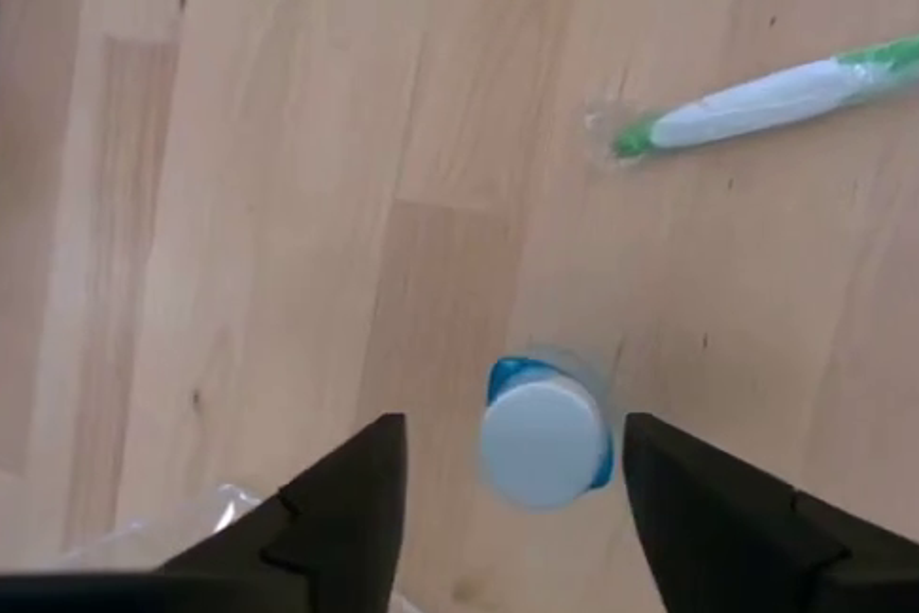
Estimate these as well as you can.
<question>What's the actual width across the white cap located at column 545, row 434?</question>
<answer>The white cap located at column 545, row 434: about 25 mm.</answer>
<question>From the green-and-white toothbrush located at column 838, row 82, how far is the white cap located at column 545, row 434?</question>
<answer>About 132 mm, straight-line.</answer>
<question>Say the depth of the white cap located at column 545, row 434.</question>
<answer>Around 116 mm.</answer>
